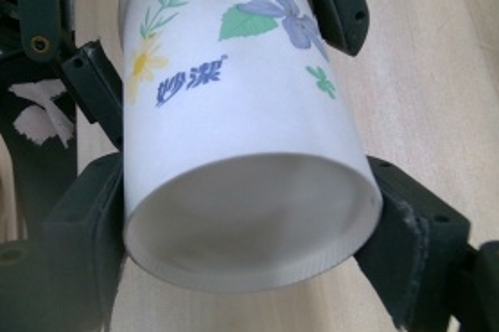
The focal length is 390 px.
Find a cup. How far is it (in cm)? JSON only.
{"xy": [253, 201], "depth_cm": 6.8}
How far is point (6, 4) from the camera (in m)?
0.105
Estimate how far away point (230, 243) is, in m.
0.078
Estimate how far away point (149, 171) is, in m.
0.062
